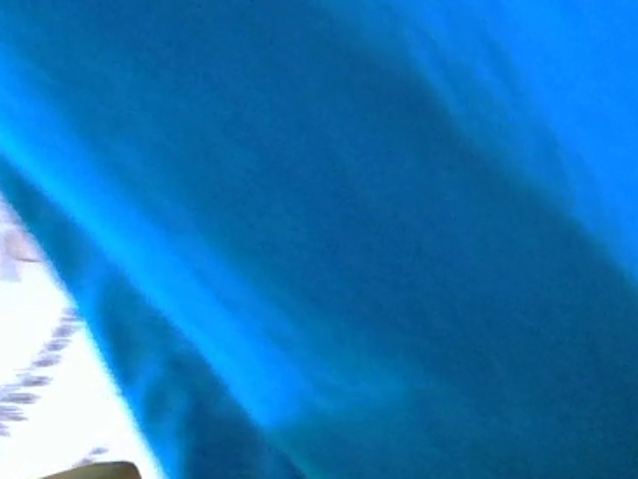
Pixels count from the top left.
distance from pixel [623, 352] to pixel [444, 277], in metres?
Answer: 0.029 m.
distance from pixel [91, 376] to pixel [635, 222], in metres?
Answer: 0.103 m.
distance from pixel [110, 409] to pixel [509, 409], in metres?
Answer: 0.077 m.
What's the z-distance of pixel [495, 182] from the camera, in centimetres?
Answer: 10.2 cm.
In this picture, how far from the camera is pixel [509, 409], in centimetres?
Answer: 10.1 cm.
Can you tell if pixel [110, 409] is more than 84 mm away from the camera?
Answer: Yes.
